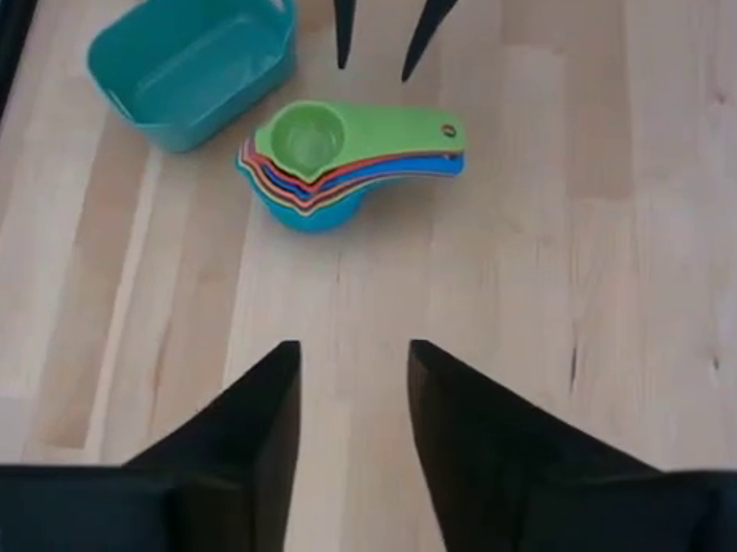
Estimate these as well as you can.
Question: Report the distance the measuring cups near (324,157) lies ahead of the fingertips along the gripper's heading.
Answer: Around 255 millimeters.

